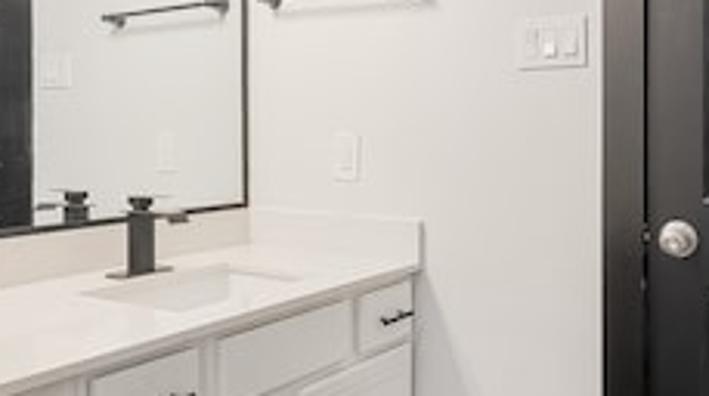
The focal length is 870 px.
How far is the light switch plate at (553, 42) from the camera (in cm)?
190.2
